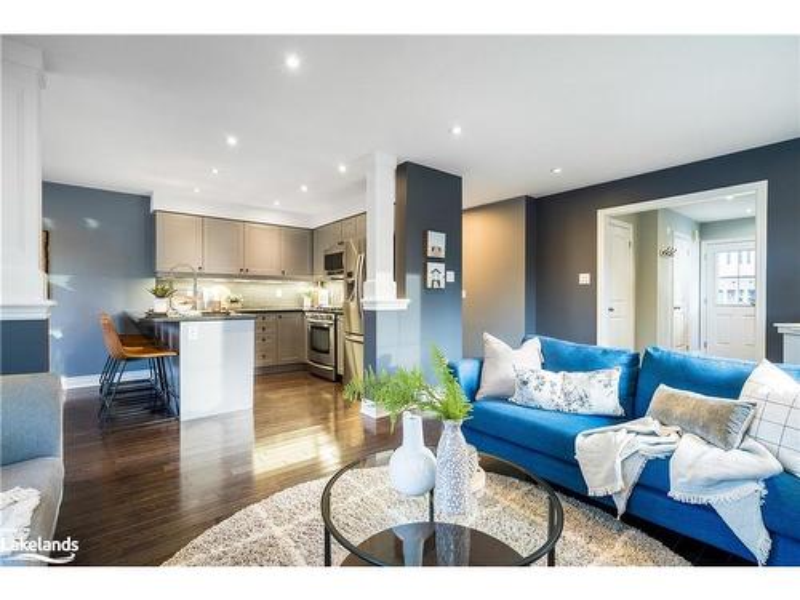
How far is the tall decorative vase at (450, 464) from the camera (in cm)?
129.2
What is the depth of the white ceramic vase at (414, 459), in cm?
133.3
